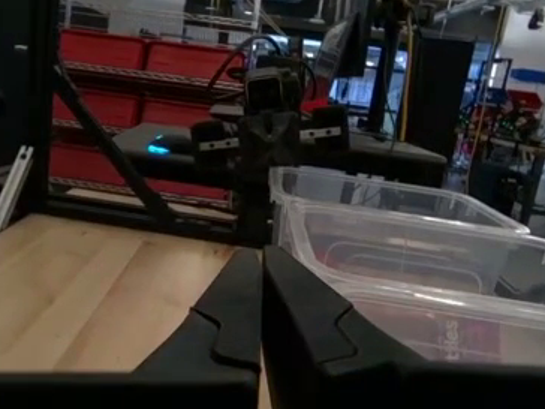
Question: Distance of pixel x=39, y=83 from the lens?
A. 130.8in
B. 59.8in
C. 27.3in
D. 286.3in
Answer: C

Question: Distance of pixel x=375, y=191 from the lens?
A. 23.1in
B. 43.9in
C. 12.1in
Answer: A

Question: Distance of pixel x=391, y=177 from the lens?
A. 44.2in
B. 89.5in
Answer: A

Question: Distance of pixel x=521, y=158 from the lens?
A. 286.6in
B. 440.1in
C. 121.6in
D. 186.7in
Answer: D

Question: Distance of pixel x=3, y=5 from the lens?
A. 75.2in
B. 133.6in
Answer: B

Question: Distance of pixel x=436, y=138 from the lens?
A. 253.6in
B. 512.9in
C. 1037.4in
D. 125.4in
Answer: D

